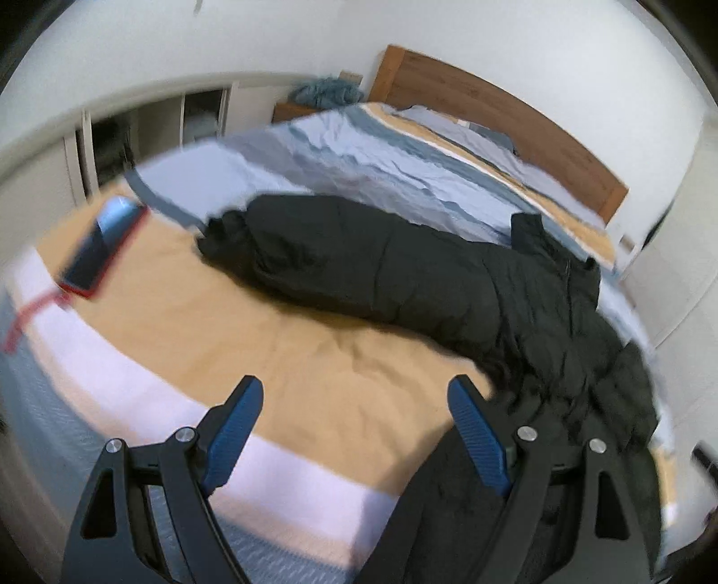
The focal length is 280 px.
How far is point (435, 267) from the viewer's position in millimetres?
306

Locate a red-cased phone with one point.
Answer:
(101, 247)

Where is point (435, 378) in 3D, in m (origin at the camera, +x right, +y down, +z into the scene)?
(0.082, 0.079, 0.268)

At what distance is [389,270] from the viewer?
0.278 metres

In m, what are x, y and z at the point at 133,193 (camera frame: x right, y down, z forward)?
(-0.333, -0.161, 0.287)

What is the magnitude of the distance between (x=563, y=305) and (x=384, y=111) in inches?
51.65

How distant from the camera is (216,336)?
226 mm

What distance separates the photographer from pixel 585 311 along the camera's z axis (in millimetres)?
420

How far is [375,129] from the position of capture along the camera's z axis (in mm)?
906

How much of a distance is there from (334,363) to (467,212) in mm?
544

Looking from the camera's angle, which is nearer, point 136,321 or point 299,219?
point 136,321

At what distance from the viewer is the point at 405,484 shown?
19.1 cm

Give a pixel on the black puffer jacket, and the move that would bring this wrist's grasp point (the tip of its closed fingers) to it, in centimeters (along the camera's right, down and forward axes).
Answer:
(449,278), offset (10.7, -6.1, 17.1)

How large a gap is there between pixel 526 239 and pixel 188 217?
625 millimetres

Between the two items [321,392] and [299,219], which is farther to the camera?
[299,219]

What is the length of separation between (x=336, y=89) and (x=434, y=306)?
162.7cm

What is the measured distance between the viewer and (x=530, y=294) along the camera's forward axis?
36.9 cm

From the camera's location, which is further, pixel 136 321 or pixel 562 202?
pixel 562 202

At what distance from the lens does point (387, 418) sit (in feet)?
0.754
